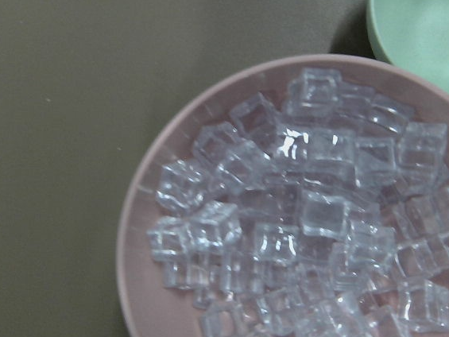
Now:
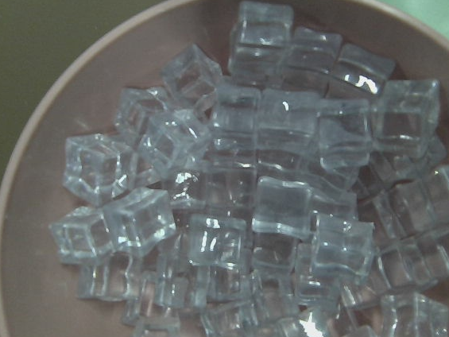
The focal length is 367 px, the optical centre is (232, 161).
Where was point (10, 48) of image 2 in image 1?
[80, 77]
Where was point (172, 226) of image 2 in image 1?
[238, 230]
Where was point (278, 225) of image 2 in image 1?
[321, 229]
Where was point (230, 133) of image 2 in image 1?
[285, 159]
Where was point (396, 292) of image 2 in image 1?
[409, 279]
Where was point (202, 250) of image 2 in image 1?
[262, 249]
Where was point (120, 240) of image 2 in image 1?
[200, 242]
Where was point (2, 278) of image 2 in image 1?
[125, 273]
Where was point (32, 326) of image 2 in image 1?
[142, 309]
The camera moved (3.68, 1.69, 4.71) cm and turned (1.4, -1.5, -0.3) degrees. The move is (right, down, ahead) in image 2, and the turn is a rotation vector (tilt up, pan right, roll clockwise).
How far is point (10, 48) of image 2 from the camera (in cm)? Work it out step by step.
Same point in image 1: (80, 77)
Lens distortion: small
With the camera's turn undone = (80, 77) rotated by (-1.4, 1.5, 0.3) degrees = (92, 86)
Parallax in x = 92 - 10 = 82 px
Pixels from centre = 92 - 232 = -140 px
Depth = (focal length * move right - pixels from centre * move ahead) / parallax = (367 * 3.68 - (-140) * 4.71) / 82 = (1350.56 - (-659.4)) / 82 = 2009.96 / 82 = 24.5 cm
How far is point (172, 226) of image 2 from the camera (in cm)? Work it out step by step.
Same point in image 1: (238, 230)
Lens distortion: small
With the camera's turn undone = (238, 230) rotated by (-1.4, 1.5, 0.3) degrees = (247, 239)
Parallax in x = 247 - 172 = 75 px
Pixels from centre = 247 - 232 = 15 px
Depth = (focal length * move right - pixels from centre * move ahead) / parallax = (367 * 3.68 - 15 * 4.71) / 75 = (1350.56 - 70.65) / 75 = 1279.91 / 75 = 17.1 cm
